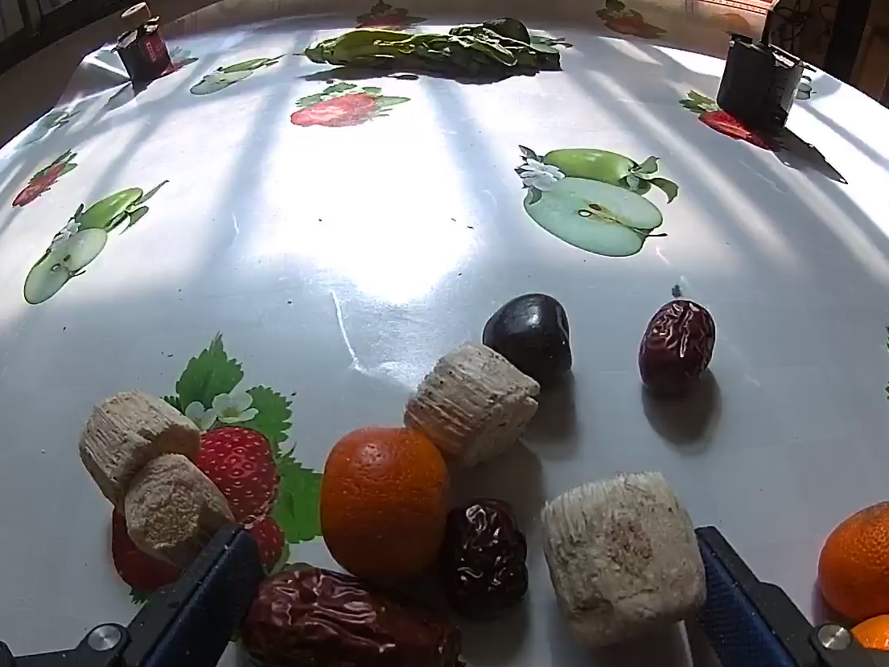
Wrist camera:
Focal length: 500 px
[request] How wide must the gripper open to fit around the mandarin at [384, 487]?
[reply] 2.5 cm.
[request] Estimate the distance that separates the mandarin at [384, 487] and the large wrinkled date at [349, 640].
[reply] 3.0 cm.
